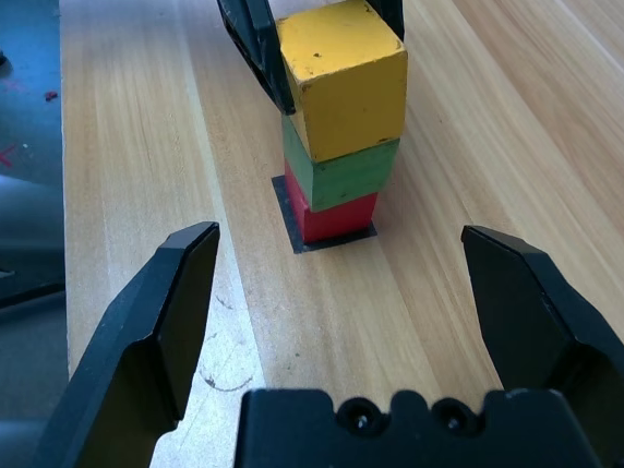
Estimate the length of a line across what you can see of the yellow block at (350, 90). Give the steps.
Physical span ≈ 5.4 cm
Endpoints: (328, 5), (365, 148)
Span in the image = √((365 − 328)² + (148 − 5)²) = 148 px
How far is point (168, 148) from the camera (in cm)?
27.6
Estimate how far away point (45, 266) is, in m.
0.469
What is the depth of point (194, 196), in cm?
25.9
